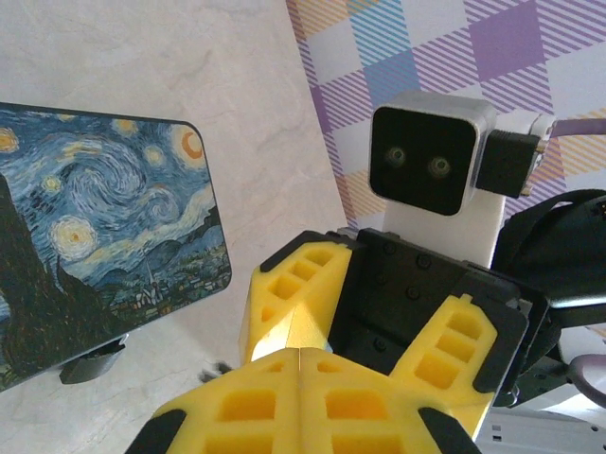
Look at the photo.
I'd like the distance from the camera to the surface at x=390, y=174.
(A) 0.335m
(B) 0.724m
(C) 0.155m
C
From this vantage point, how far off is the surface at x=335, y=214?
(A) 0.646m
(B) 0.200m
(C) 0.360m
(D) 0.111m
A
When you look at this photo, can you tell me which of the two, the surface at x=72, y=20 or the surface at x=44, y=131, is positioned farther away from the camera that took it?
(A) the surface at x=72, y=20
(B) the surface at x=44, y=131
A
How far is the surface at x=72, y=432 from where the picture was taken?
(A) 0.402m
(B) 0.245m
B
